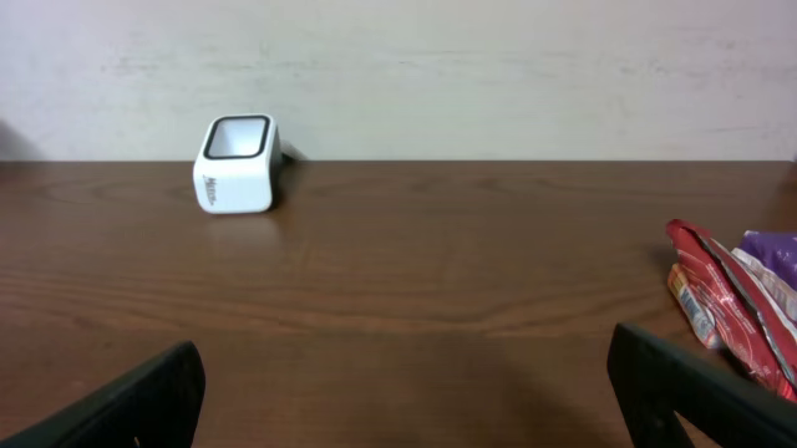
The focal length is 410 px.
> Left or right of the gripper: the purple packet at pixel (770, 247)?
right
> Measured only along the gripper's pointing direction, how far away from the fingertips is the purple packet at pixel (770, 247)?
around 21.8 cm
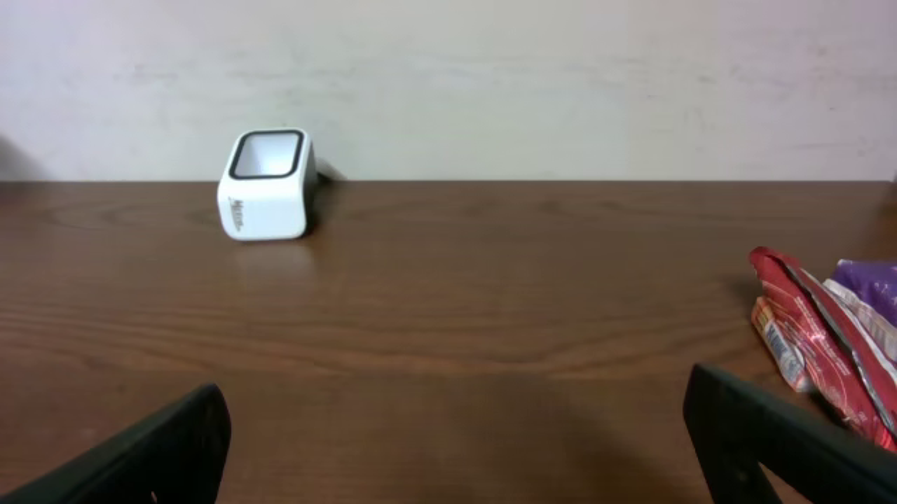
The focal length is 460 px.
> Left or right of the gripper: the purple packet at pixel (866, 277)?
right
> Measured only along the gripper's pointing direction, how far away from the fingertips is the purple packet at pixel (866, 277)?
around 21.8 cm
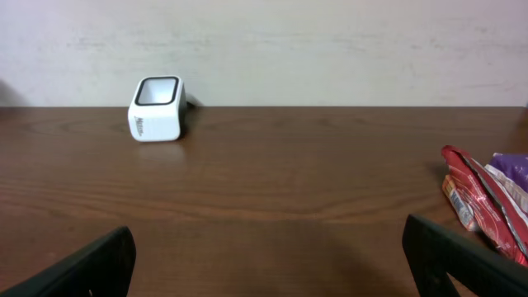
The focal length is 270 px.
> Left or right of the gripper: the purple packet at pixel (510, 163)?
right
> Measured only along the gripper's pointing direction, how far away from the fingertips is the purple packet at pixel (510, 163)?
around 21.8 cm
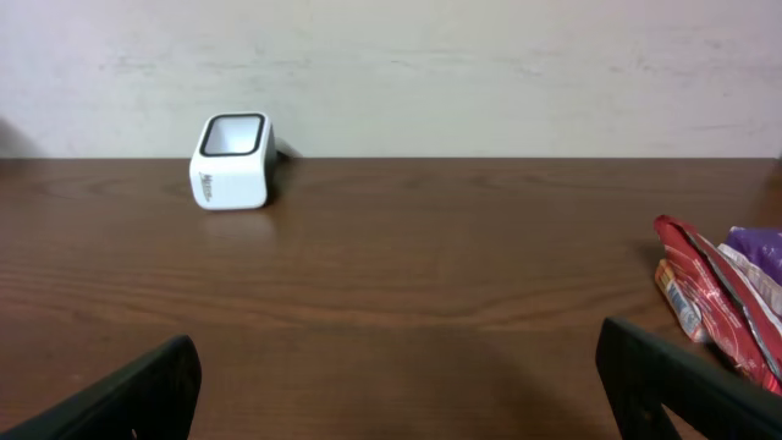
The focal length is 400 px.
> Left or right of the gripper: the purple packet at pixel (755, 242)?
right
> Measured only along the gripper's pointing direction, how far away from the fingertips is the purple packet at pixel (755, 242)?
around 21.8 cm
